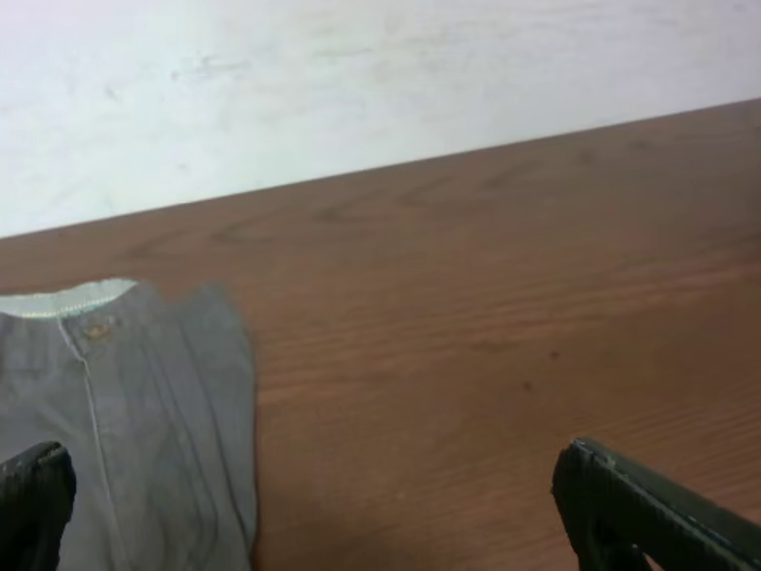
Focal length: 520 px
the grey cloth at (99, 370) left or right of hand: left
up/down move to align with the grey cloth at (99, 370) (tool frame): down by 10.3 cm
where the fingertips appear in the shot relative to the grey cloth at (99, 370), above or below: below
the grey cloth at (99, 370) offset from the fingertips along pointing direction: 17.5 cm
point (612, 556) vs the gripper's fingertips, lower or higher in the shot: lower
